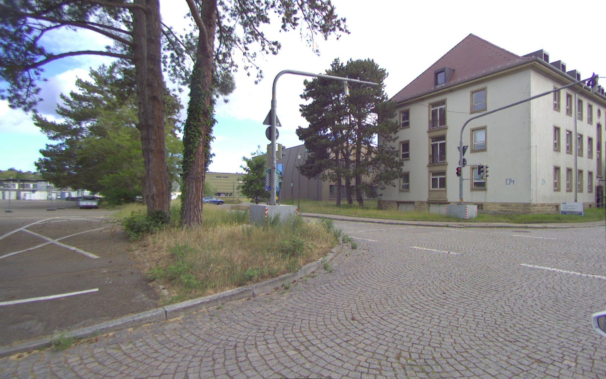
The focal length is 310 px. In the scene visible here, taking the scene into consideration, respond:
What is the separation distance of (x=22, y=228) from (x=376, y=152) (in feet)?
93.3

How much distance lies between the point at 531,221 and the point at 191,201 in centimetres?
1972

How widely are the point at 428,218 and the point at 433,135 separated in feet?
56.3

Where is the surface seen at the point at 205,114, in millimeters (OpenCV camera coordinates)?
(-3262, -2437, 10202)

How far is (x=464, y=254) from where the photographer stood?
26.0ft

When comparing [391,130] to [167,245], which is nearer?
[167,245]

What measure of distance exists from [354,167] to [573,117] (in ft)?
73.4

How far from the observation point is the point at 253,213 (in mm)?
12290

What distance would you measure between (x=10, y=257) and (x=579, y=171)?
141 ft

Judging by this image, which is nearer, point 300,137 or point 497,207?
point 497,207

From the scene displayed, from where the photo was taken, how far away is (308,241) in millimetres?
8527

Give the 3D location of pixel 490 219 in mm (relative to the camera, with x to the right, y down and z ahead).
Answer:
(11461, 1671, 19224)

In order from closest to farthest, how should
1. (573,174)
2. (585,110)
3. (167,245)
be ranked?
(167,245) < (573,174) < (585,110)

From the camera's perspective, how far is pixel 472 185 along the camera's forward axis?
2921 cm

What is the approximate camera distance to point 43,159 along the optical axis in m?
37.1

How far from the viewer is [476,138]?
96.1 ft

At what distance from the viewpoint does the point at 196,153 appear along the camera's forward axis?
33.1 ft

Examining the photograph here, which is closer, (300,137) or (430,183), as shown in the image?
(430,183)

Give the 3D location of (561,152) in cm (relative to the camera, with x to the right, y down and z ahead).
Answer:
(2413, -356, 2932)

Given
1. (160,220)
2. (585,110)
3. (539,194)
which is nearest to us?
(160,220)

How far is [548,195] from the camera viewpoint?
27638mm

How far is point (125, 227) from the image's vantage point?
34.8 ft

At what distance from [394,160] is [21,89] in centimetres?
2938
